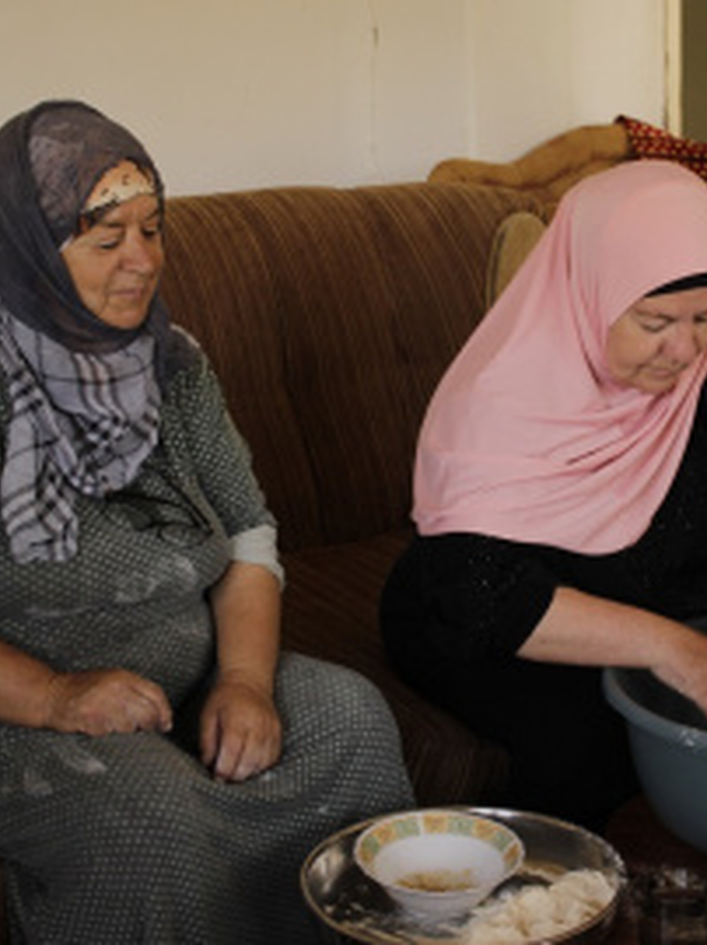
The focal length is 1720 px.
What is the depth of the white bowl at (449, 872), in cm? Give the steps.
Edge pixels: (353, 861), (524, 861)
Real size ≈ 15.2 cm
Size in the image = 524 - 353 = 171 px
Depth = focal length × real size / size in the image = 1720 × 15.2 / 171 = 152.9 cm
